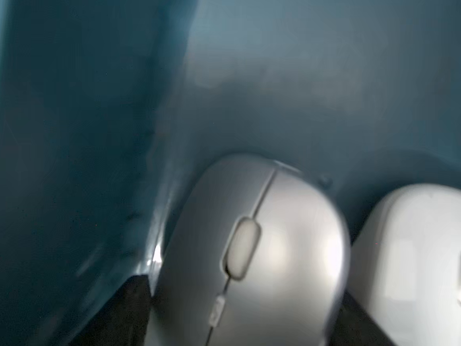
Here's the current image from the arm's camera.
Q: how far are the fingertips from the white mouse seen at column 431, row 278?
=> 2.6 in
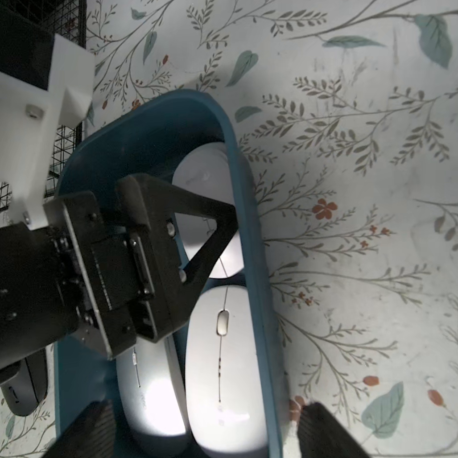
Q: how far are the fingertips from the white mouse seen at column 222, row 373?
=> 4.1 in
